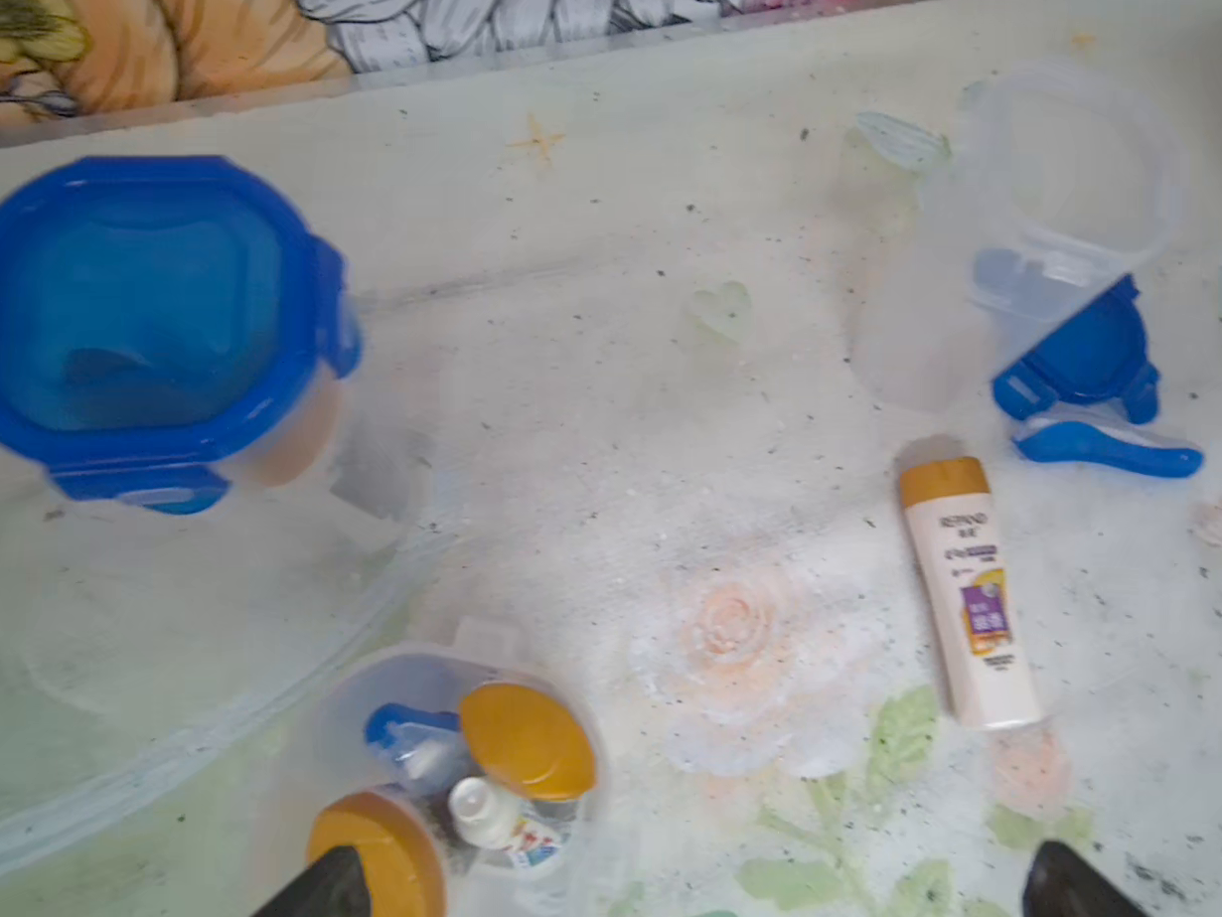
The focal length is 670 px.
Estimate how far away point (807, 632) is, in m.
0.317
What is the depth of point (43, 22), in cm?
31.4
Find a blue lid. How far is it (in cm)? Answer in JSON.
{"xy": [145, 326], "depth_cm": 16.5}
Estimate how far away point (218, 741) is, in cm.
26.8
